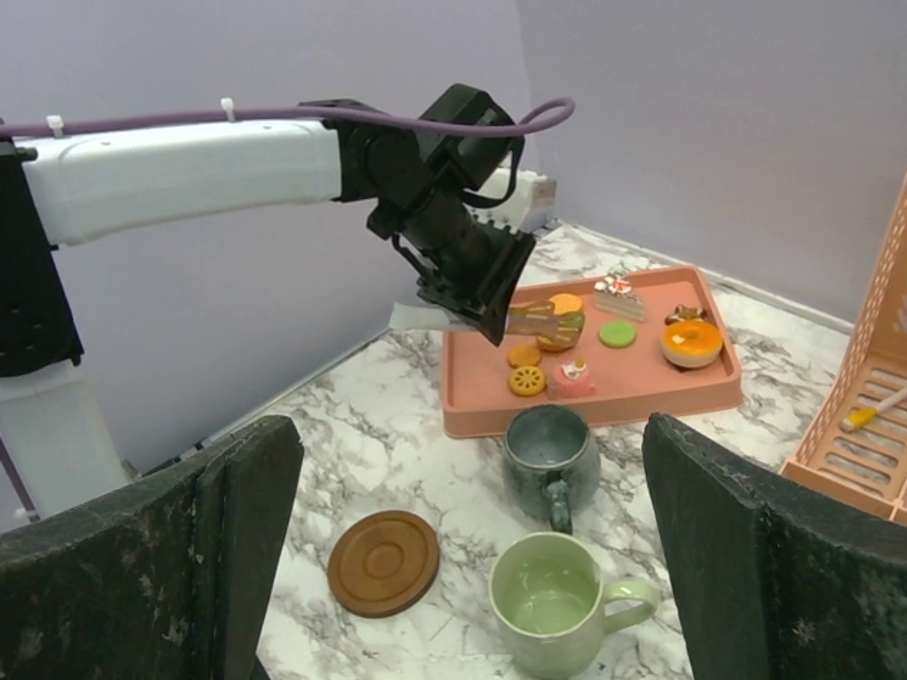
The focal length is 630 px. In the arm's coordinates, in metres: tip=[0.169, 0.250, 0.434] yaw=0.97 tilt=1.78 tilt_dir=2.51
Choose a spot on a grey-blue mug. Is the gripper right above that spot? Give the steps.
Grey-blue mug: at (551, 455)
Going straight down, the gripper lands: below the image
Gap right in the image ≈ 0.012 m
Gap up in the image ≈ 0.292 m
Image right, in the arm's axes = (cos(yaw), sin(yaw)) = (cos(0.97), sin(0.97)) = (0.565, 0.825)
Image up, in the arm's axes = (-sin(yaw), cos(yaw)) = (-0.825, 0.565)
Move = gap right × image right + gap up × image up = 0.012 × (0.565, 0.825) + 0.292 × (-0.825, 0.565) = (-0.234, 0.175) m
Target = tip + move = (0.169, 0.250) + (-0.234, 0.175) = (-0.065, 0.425) m
Length of the move = √((-0.234)² + 0.175²) = 0.292 m
Lined up (within 0.02 m)? 0.292 ≥ 0.02, so no
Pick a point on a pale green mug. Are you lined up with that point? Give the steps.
Pale green mug: at (551, 596)
Going straight down, the gripper lands: below the image
Gap right in the image ≈ -0.001 m
Gap up in the image ≈ 0.177 m
Image right, in the arm's axes = (cos(yaw), sin(yaw)) = (cos(0.97), sin(0.97)) = (0.565, 0.825)
Image up, in the arm's axes = (-sin(yaw), cos(yaw)) = (-0.825, 0.565)
Move = gap right × image right + gap up × image up = -0.001 × (0.565, 0.825) + 0.177 × (-0.825, 0.565) = (-0.147, 0.099) m
Target = tip + move = (0.169, 0.250) + (-0.147, 0.099) = (0.022, 0.349) m
Length of the move = √((-0.147)² + 0.099²) = 0.177 m
Lined up (within 0.02 m)? 0.177 ≥ 0.02, so no
